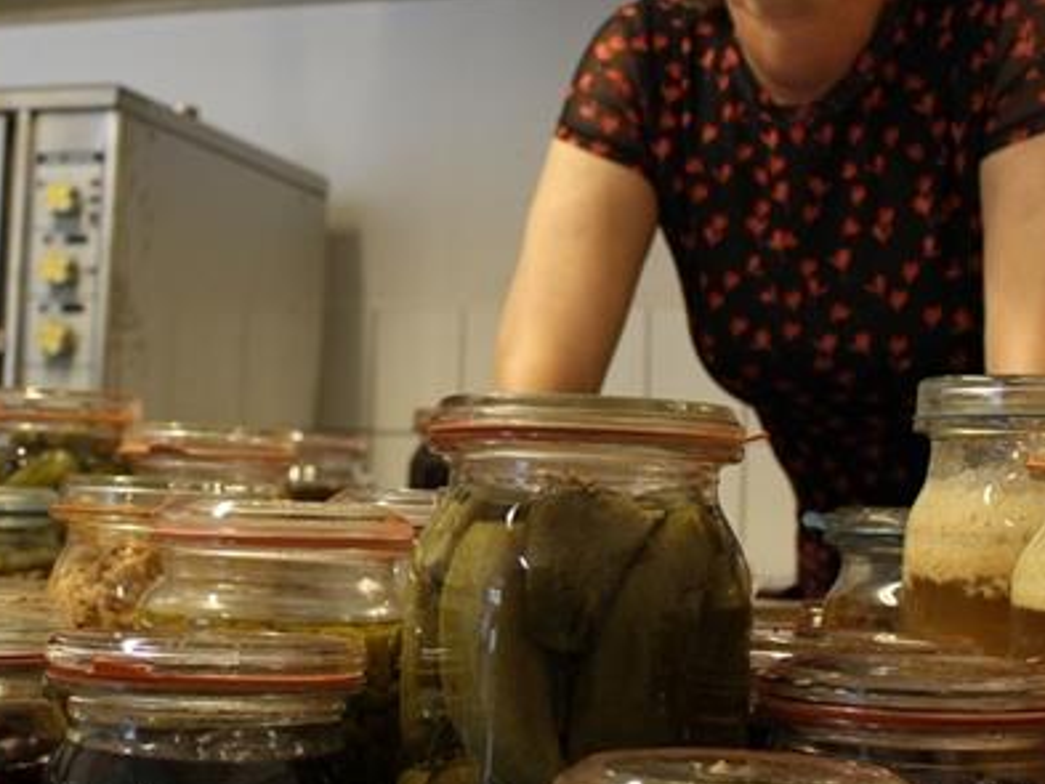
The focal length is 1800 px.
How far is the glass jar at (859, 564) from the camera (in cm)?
79.3
